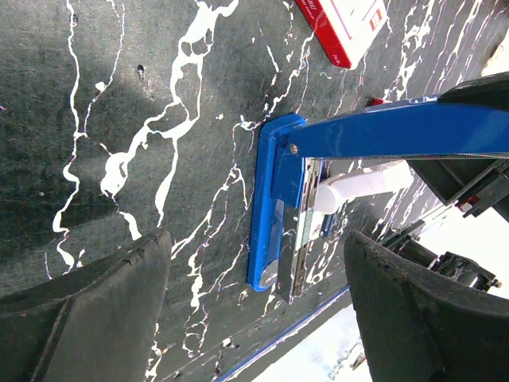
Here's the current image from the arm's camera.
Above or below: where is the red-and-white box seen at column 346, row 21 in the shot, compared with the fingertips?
above
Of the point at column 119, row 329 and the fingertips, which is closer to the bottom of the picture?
the point at column 119, row 329
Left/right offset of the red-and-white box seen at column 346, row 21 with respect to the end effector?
0.047 m to the right
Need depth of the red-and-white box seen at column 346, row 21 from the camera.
0.180 m
